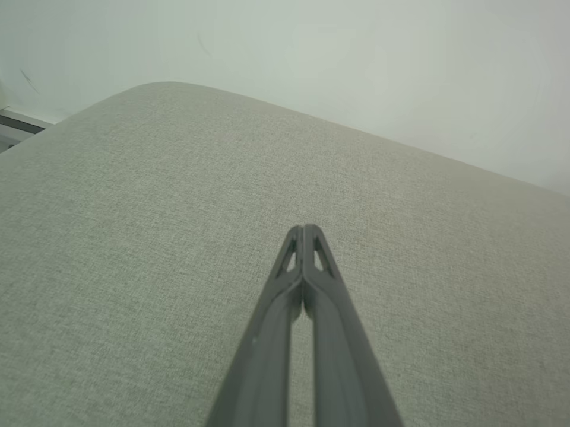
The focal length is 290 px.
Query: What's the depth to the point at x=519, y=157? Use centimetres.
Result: 59.9 cm
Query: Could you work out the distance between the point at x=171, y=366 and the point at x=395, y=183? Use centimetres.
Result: 28.9 cm
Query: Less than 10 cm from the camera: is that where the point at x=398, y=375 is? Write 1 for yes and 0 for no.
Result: 0
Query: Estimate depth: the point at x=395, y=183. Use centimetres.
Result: 33.7 cm
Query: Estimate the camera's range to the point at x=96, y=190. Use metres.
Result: 0.255 m
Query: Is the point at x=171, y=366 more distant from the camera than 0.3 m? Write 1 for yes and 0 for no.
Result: 0
